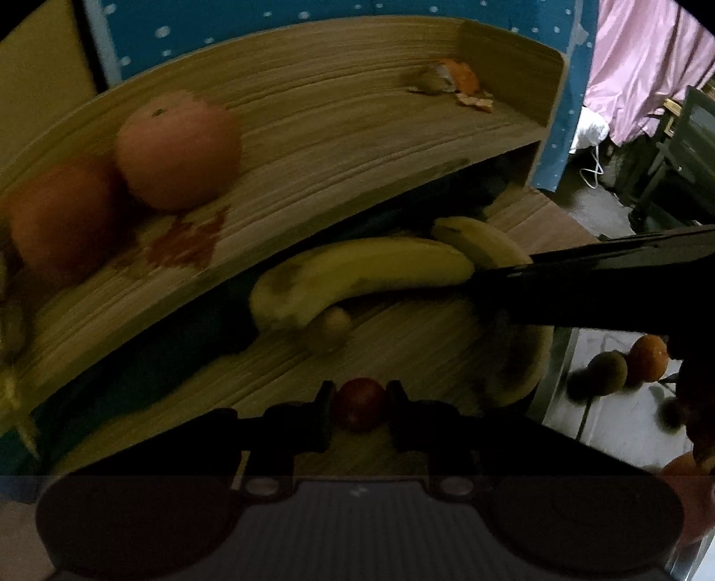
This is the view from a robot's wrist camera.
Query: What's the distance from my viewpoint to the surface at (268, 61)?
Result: 162 millimeters
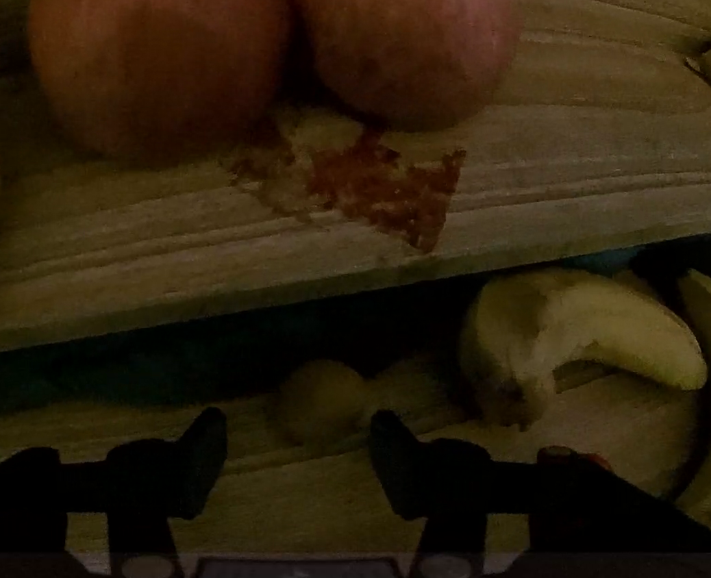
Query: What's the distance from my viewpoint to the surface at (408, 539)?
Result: 155 millimeters
